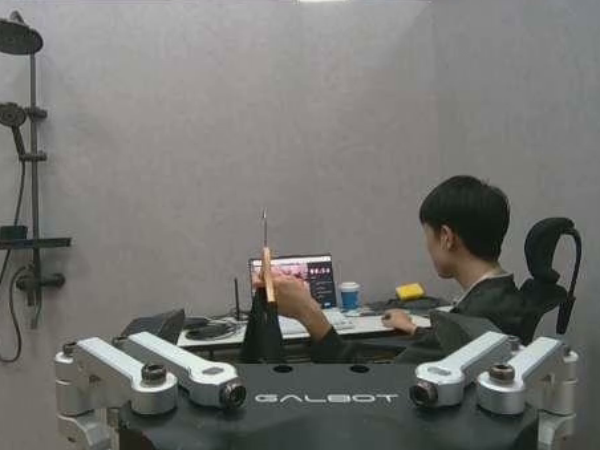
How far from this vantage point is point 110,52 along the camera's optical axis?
2.224m

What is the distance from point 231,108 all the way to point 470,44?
1047 millimetres

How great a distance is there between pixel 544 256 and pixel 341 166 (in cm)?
126.3

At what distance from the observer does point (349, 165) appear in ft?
7.835

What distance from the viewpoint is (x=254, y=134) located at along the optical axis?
2320mm

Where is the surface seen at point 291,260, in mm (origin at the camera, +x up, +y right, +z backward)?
(-145, -37, -2166)

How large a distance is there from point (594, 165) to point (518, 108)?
0.420 meters

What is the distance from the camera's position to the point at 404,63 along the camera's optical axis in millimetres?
2432

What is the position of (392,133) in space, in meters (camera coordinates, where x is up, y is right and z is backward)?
(0.431, 0.429, -2.420)

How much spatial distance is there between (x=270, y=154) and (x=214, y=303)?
0.705m

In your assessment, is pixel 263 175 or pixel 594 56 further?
pixel 263 175

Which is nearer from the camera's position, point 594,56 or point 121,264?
point 594,56

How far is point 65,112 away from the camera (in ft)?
7.199

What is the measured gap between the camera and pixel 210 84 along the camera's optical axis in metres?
2.291

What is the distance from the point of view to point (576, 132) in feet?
5.038

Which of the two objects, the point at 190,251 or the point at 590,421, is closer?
the point at 590,421

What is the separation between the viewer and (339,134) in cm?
238.1

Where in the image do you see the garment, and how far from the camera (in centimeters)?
[262, 339], 107.0 centimeters
